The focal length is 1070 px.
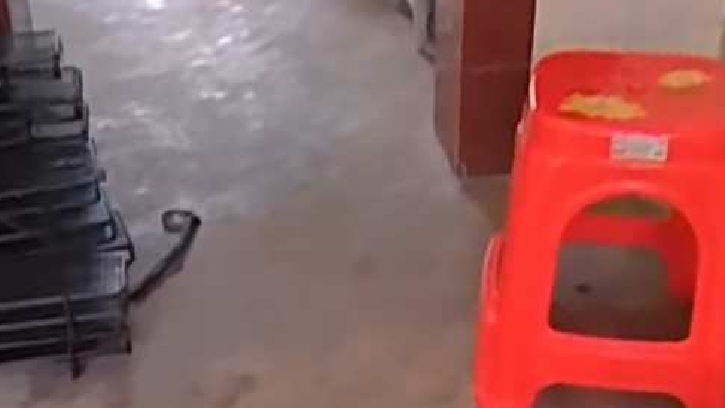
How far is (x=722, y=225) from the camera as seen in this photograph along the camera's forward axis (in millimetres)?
1522

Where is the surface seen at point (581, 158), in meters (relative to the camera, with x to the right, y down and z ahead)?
(0.304, -0.063, 1.494)

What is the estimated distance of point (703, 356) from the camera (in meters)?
1.541

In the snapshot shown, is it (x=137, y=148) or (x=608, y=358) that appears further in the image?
(x=137, y=148)

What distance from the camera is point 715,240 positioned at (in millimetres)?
1527

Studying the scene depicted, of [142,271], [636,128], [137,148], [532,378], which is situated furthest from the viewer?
[137,148]

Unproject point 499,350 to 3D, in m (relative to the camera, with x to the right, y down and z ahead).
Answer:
(0.207, 0.221, 1.611)

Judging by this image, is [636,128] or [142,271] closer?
[636,128]

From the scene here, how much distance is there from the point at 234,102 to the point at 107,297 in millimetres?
1130

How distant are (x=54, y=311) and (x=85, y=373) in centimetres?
13.2

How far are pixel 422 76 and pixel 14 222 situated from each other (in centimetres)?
132.1

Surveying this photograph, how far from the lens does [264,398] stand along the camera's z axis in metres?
1.668

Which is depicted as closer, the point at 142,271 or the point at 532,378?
the point at 532,378

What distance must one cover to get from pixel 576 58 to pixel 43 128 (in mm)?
956

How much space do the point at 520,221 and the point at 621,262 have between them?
1.409ft

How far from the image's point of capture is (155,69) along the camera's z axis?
2914 millimetres

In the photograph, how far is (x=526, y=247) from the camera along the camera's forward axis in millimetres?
1539

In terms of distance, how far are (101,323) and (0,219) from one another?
10.89 inches

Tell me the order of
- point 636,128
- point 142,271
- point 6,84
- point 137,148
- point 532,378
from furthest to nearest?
1. point 137,148
2. point 142,271
3. point 6,84
4. point 532,378
5. point 636,128

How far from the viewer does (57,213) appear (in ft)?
5.839

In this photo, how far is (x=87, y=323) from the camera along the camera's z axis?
1.654 metres

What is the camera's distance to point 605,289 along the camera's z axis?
194.2cm

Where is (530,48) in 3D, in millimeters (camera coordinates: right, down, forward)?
(352, -326, 2251)
